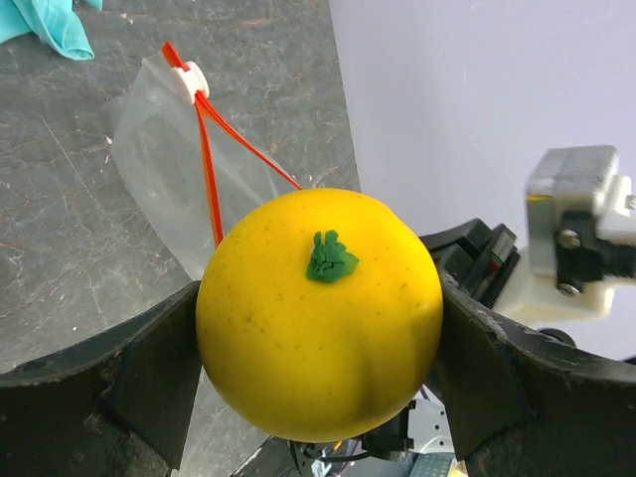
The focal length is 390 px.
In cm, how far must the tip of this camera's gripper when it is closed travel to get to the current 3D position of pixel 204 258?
30.1

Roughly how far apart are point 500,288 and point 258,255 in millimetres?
114

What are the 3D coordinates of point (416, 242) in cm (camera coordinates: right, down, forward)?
(2.7, 0.1, 11.2)

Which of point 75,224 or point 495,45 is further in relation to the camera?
point 495,45

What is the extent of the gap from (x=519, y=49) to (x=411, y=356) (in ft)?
2.36

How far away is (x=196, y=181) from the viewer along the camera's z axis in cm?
40.8

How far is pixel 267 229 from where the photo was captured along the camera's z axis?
0.11m

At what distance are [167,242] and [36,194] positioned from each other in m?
0.12

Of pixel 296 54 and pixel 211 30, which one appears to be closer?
pixel 211 30

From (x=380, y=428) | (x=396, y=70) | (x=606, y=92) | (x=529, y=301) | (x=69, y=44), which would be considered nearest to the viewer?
(x=529, y=301)

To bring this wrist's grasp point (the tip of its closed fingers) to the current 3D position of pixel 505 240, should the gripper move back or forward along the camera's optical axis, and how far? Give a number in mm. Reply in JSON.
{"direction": "forward", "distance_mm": 37}

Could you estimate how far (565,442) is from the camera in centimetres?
6.5

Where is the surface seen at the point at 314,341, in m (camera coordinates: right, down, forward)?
(-0.002, 0.025, 0.094)

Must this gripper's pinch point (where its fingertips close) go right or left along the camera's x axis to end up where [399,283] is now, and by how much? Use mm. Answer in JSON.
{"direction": "right", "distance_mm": 22}

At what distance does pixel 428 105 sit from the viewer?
73.4 centimetres

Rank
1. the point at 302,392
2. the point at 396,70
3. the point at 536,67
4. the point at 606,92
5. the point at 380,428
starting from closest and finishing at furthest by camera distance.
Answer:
the point at 302,392
the point at 380,428
the point at 606,92
the point at 536,67
the point at 396,70

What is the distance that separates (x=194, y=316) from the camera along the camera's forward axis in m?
0.13

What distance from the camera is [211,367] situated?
4.08 inches

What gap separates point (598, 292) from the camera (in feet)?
0.42

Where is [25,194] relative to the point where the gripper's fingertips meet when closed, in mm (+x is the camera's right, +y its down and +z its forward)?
(-220, -52, 136)

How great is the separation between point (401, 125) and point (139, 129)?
0.53 m

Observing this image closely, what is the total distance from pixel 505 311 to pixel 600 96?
63.9cm

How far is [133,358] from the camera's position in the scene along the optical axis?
0.09m

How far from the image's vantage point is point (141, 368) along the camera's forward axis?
90 mm

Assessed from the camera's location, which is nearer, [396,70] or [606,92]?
[606,92]

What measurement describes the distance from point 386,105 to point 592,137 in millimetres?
361

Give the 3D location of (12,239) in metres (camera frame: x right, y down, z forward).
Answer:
(-0.225, 0.001, 0.276)
